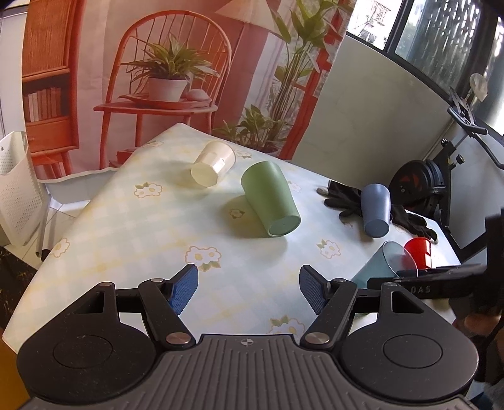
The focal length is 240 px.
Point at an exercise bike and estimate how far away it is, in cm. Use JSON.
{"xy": [420, 185], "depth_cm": 105.7}
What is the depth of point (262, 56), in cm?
72.2
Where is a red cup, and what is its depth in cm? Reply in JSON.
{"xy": [419, 247], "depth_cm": 35.6}
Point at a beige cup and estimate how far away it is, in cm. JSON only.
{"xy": [216, 160], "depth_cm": 35.7}
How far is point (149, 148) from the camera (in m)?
0.423
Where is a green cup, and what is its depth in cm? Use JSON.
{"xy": [265, 185], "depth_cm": 33.2}
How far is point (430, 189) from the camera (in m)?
0.980
